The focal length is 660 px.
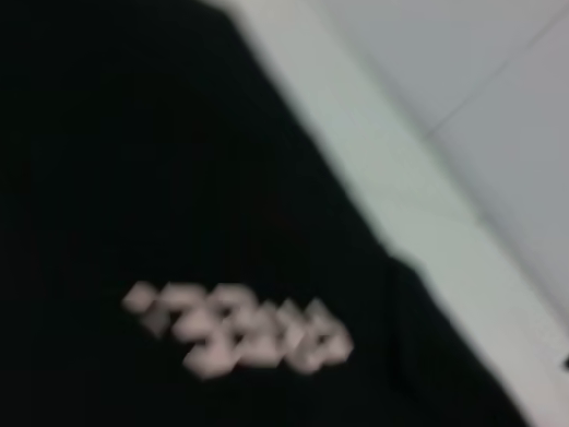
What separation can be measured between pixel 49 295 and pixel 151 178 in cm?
14.7

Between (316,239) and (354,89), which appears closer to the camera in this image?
(316,239)

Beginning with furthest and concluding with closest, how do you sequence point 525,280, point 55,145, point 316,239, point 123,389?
point 525,280 → point 316,239 → point 55,145 → point 123,389

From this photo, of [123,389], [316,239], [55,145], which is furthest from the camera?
[316,239]

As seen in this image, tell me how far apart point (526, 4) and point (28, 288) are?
34.81 inches

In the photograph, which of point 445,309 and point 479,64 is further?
point 479,64

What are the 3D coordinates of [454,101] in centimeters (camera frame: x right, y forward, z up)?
(26.4, 103.0, 17.5)

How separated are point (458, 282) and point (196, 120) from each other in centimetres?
36.8

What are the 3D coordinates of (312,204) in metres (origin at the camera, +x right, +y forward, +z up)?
(0.025, 0.588, 0.008)

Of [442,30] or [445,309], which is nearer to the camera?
[445,309]

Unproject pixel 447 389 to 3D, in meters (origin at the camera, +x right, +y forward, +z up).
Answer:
(0.125, 0.511, -0.136)

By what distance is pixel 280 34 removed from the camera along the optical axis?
0.95 meters

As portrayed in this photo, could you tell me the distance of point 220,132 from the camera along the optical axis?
22.20 inches

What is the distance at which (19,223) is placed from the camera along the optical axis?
32.4cm

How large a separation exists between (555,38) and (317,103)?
372 mm

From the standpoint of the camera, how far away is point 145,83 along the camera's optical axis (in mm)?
532

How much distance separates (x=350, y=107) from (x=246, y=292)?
1.884 ft

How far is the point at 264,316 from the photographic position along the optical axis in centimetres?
40.8

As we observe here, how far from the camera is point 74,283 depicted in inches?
12.60

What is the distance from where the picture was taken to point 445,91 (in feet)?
3.42

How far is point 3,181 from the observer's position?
0.34 meters

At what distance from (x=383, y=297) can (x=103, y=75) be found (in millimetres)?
278

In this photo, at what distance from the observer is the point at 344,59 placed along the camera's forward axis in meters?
1.13
